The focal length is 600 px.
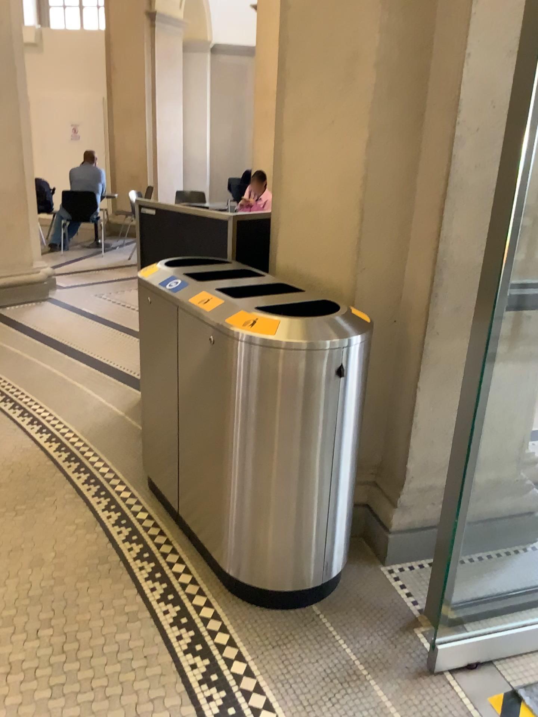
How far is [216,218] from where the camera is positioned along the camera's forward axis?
291cm

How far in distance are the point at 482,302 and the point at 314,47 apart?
3.96 ft

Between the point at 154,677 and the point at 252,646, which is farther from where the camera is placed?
the point at 252,646

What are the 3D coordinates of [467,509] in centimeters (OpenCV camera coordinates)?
(78, 61, 236)

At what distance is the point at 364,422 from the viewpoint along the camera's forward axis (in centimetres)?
244

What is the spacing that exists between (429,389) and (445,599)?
72cm

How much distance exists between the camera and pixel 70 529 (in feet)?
7.94

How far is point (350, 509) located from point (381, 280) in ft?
3.06

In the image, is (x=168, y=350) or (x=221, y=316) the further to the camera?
(x=168, y=350)

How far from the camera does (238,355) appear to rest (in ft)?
5.83

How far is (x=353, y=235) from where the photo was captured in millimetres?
2174

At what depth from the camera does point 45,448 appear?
9.95 ft

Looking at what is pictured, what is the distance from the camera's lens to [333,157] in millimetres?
2203

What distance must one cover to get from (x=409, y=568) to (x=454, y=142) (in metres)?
1.54

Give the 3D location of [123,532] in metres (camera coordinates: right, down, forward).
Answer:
(-0.59, 0.71, 2.41)

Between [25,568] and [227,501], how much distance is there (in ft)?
2.76

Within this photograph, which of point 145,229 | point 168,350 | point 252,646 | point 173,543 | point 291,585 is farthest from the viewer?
point 145,229

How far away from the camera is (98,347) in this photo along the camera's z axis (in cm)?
451

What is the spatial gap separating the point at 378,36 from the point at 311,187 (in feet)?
1.92

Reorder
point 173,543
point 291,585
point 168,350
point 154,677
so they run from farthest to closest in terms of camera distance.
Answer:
point 173,543 → point 168,350 → point 291,585 → point 154,677

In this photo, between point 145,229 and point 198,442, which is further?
point 145,229

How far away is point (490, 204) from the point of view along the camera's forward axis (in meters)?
1.94

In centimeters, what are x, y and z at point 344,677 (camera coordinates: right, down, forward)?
(22, 97, 180)
